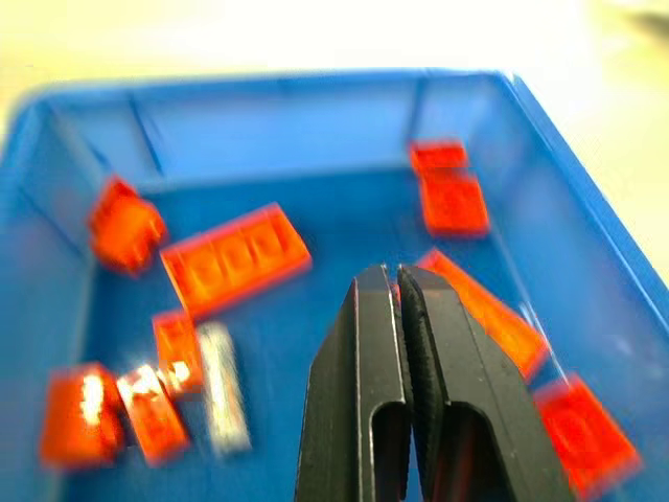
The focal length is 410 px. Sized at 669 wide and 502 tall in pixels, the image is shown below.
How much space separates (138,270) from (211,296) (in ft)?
0.14

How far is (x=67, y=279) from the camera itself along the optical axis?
17.4 cm

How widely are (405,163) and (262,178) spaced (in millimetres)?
81

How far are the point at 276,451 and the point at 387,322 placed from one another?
10.4 centimetres

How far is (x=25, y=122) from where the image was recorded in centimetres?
16.9

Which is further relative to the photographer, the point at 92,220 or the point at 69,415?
the point at 92,220

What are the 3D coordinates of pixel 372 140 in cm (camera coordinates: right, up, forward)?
(2.4, 6.0, 22.5)

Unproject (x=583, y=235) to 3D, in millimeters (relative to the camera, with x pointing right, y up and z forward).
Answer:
(104, 6, 167)

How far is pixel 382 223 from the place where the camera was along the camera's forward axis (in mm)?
214

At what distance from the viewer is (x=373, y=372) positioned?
6.3 cm

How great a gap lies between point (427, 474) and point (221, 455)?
4.26 inches

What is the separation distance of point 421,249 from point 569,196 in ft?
0.22

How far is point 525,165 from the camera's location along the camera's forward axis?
0.20m

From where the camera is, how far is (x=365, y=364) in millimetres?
64

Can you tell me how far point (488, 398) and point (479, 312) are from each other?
0.419 ft

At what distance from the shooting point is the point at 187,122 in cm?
19.4

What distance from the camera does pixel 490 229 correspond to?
217 mm

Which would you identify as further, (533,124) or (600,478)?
(533,124)

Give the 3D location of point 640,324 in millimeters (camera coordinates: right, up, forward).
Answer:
(109, -26, 143)

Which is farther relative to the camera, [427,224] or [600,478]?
[427,224]

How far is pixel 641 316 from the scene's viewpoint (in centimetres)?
14.3
